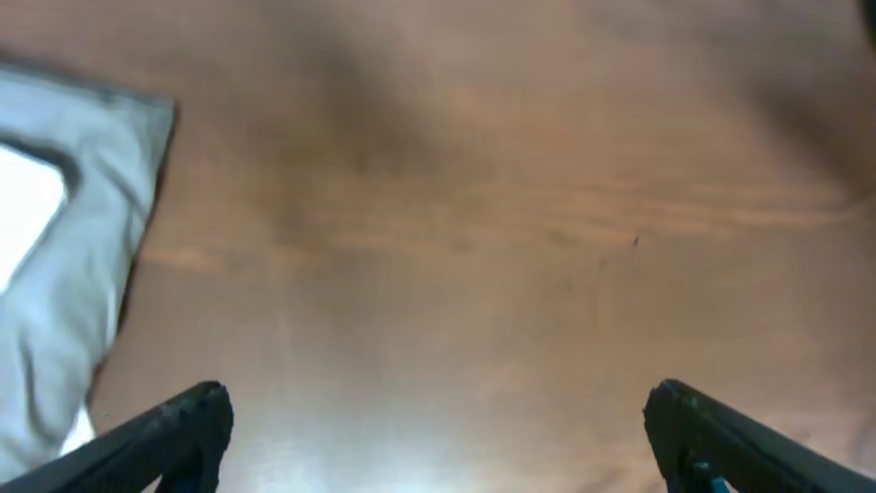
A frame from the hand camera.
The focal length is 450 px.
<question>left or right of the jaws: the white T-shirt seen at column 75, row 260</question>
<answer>left</answer>
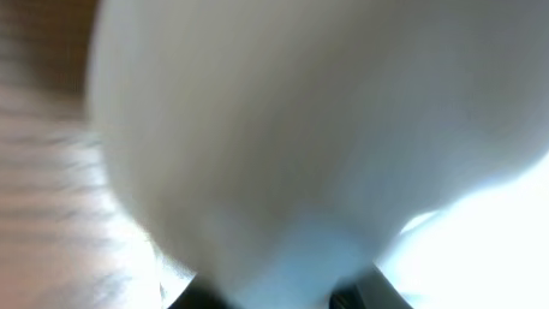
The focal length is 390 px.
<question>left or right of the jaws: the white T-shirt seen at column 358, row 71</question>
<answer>right</answer>
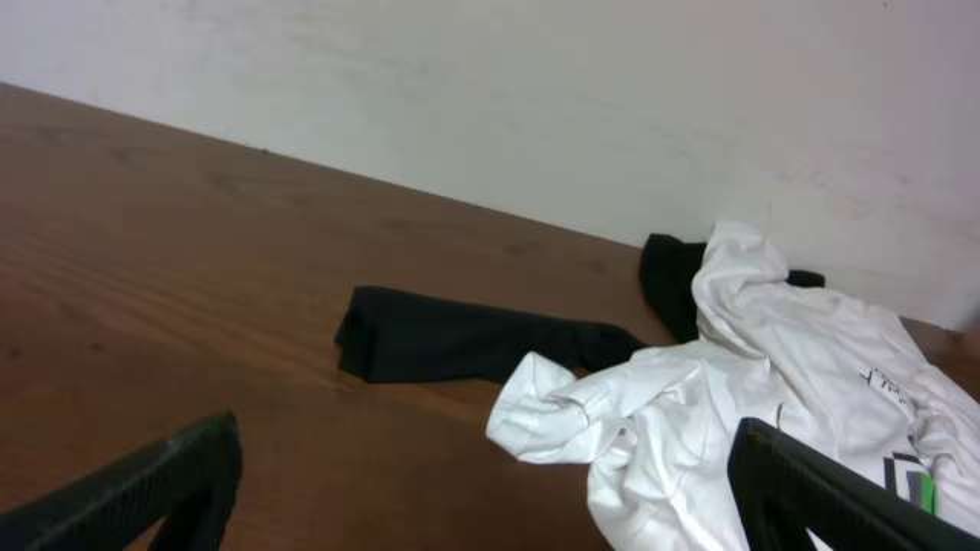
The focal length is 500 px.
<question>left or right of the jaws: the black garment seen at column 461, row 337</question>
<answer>left</answer>
